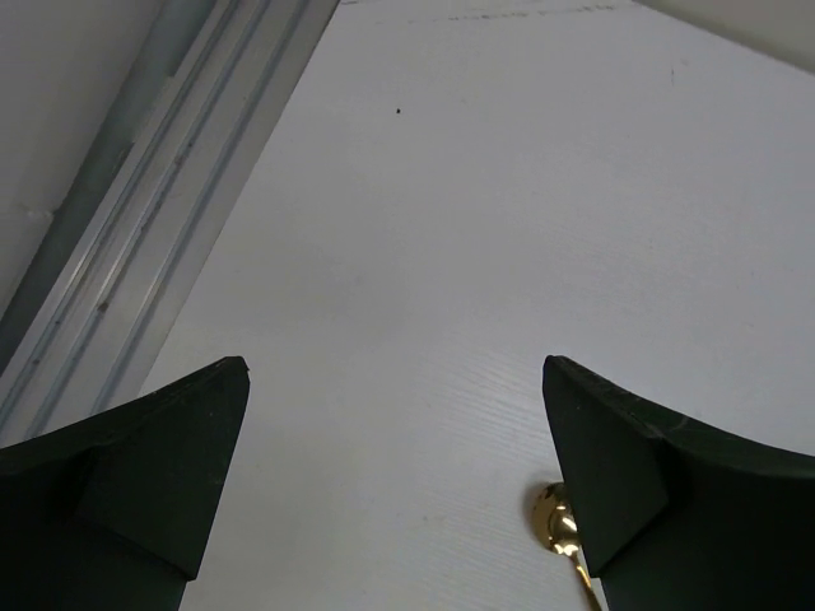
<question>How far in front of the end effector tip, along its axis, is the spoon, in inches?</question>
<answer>0.5</answer>
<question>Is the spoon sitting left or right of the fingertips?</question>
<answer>right</answer>
